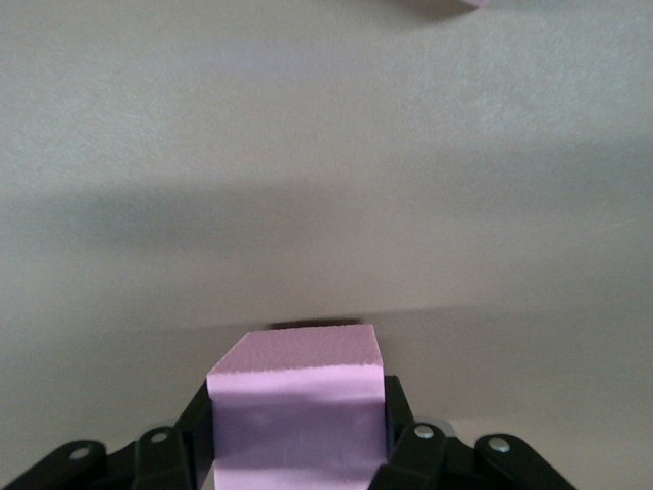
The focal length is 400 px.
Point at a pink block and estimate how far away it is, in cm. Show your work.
Pixel: (298, 395)
Endpoints: (213, 415), (383, 406)
Span in pixels = sqrt((383 - 213)**2 + (415 - 406)**2) = 170 px
Physical span ~ 5.8 cm
Distance from the camera = focal length * physical span / span in pixels = 400 * 5.8 / 170 = 13.6 cm
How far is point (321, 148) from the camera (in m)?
0.180
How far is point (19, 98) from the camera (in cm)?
18.0
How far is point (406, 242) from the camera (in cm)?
18.9
